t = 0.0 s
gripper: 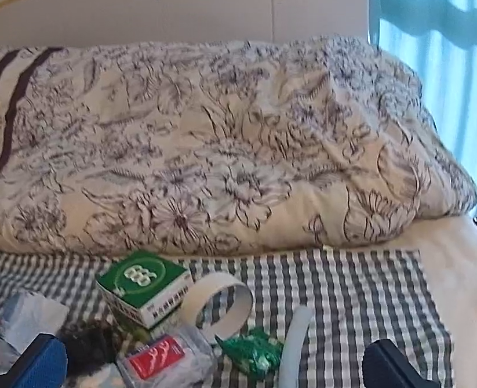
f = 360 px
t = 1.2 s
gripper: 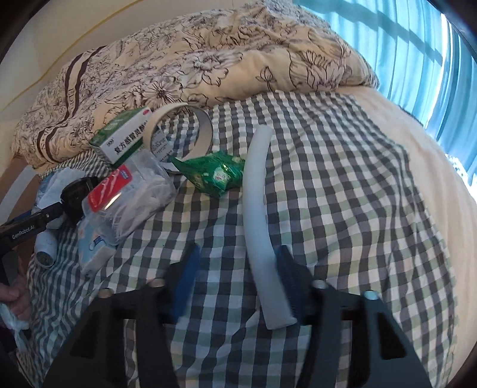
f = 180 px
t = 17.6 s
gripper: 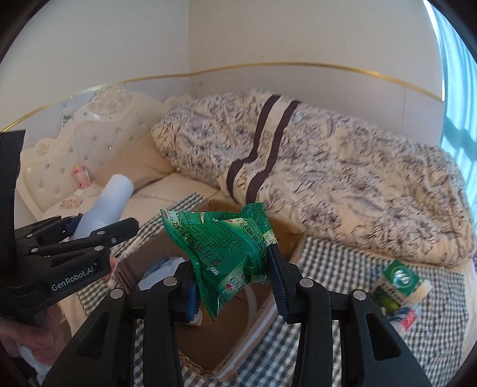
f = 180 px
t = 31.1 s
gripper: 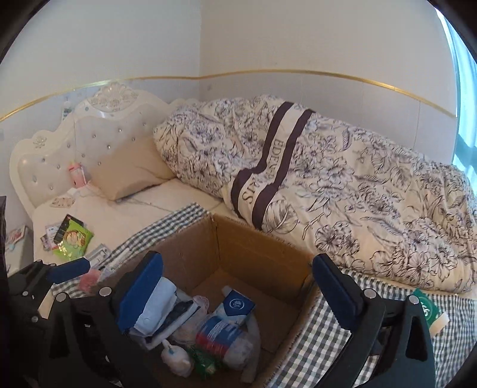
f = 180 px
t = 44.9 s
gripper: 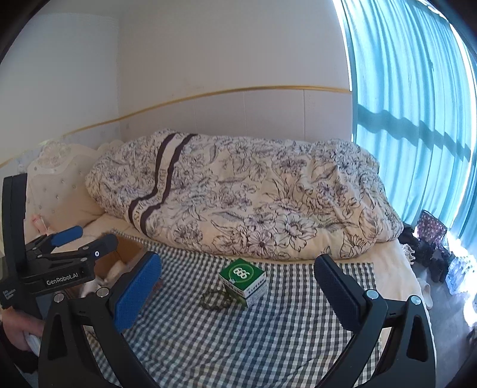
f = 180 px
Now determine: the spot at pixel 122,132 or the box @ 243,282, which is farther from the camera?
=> The spot at pixel 122,132
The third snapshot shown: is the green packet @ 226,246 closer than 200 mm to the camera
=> Yes
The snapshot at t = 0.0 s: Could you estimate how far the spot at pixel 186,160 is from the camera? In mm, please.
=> Roughly 603 mm
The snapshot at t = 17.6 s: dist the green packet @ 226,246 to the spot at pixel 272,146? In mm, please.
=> Roughly 687 mm
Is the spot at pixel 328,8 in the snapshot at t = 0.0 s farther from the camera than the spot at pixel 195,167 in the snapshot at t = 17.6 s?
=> Yes
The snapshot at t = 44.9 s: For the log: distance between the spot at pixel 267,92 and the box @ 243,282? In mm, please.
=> Roughly 1121 mm
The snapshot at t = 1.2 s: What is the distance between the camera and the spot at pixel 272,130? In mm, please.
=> Roughly 219 mm
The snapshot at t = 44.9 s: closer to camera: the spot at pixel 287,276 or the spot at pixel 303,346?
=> The spot at pixel 303,346
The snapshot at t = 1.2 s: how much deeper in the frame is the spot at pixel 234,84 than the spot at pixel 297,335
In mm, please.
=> Roughly 175 mm
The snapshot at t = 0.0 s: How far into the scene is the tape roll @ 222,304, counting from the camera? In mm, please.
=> Roughly 436 mm
